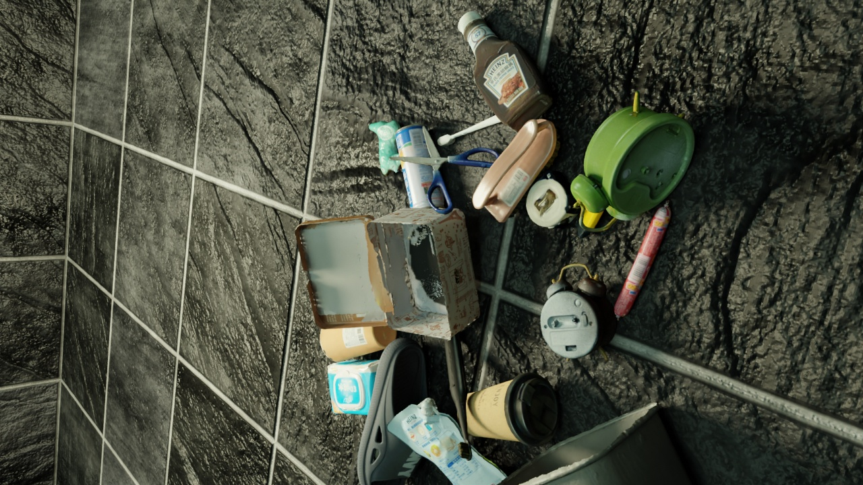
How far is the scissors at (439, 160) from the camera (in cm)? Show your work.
Opposite edges: (491, 148), (436, 212)
Real span across the line of sight: about 12.1 cm
Apparent span = sqrt((491 - 436)^2 + (212 - 148)^2) = 84 px
Focal length: about 620 px
Distance from the camera = focal length * real span / apparent span = 620 * 12.1 / 84 = 89.3 cm
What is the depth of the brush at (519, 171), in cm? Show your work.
Opposite edges: (551, 121), (486, 209)
Real span across the line of sight: about 14.4 cm
Apparent span = sqrt((551 - 486)^2 + (209 - 121)^2) = 109 px
Distance from the camera = focal length * real span / apparent span = 620 * 14.4 / 109 = 81.9 cm
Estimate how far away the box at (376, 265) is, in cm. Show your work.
Opposite edges: (303, 270), (474, 270)
Real span across the line of sight: about 25.6 cm
Apparent span = 474 - 303 = 171 px
Distance from the camera = focal length * real span / apparent span = 620 * 25.6 / 171 = 92.8 cm
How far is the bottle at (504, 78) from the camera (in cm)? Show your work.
Opposite edges: (466, 12), (534, 118)
Real span across the line of sight: about 17.2 cm
Apparent span = sqrt((534 - 466)^2 + (118 - 12)^2) = 126 px
Distance from the camera = focal length * real span / apparent span = 620 * 17.2 / 126 = 84.6 cm
